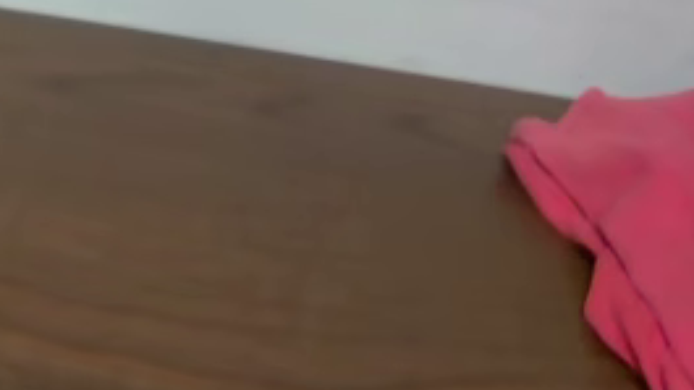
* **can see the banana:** NO
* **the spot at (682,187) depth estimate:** 46.4cm
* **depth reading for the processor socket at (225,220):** not in this picture
